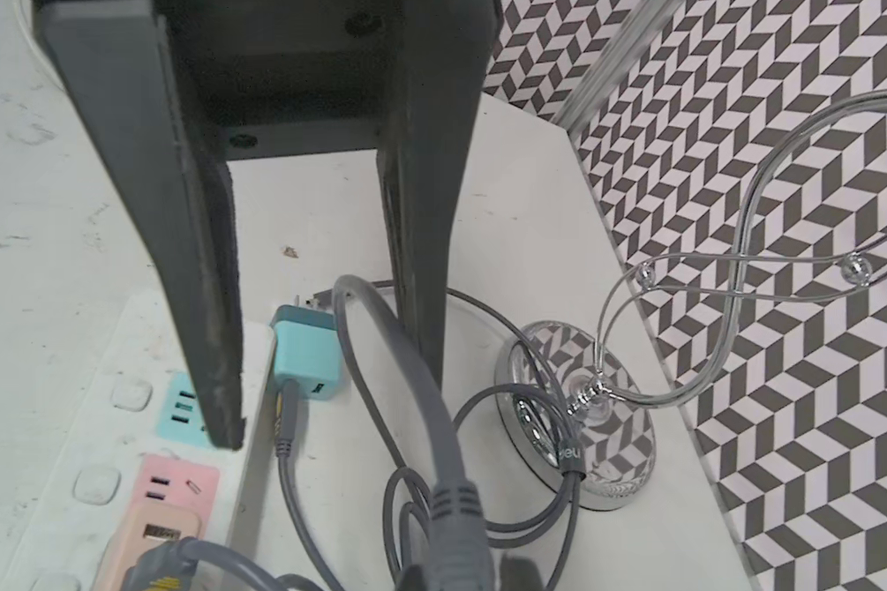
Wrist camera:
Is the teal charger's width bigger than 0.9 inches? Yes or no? Yes.
